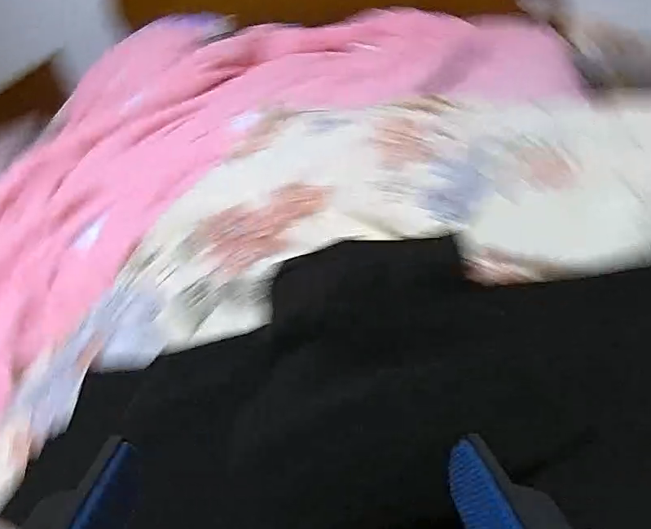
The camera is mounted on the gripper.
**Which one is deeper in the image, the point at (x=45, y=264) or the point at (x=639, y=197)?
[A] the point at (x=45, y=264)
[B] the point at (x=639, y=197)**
A

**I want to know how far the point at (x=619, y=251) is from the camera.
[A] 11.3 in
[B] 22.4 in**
A

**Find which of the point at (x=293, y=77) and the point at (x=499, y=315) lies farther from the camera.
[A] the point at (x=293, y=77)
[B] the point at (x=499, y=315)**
A

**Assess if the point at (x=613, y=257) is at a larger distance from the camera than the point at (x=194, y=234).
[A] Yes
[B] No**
B

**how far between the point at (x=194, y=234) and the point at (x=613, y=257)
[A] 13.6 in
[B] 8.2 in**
A

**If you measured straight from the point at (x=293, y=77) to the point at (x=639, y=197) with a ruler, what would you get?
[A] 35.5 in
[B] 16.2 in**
A

